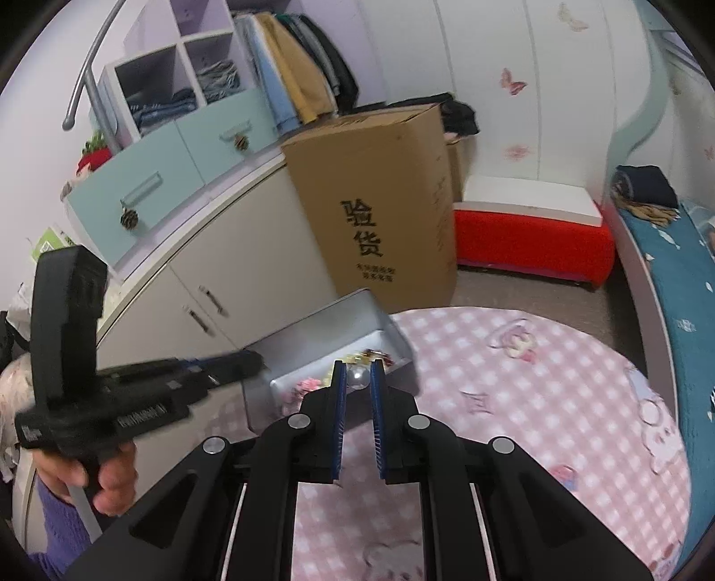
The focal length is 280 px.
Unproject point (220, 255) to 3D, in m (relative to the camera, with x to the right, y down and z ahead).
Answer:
(-0.382, -0.123, 0.691)

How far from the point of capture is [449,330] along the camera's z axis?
0.283 m

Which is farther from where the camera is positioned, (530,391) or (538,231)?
(538,231)

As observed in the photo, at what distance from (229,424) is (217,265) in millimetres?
541

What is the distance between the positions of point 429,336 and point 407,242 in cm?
60.4

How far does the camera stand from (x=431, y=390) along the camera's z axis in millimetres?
243

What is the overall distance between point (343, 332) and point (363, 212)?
61.9cm

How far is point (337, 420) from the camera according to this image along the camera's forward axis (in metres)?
0.083

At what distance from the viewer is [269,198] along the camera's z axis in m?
0.802

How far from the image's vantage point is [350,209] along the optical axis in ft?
2.754

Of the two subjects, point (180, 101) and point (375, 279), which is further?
point (375, 279)

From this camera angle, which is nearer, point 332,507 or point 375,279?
point 332,507

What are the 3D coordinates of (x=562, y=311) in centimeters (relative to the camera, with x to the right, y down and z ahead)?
(90.0, 5.3, 98.0)

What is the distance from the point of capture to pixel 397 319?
31.4cm

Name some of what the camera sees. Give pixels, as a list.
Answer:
- silvery round bead [359,378]

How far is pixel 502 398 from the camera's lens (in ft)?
0.704

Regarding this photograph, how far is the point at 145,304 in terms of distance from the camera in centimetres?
51.0

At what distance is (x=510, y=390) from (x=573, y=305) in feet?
3.710
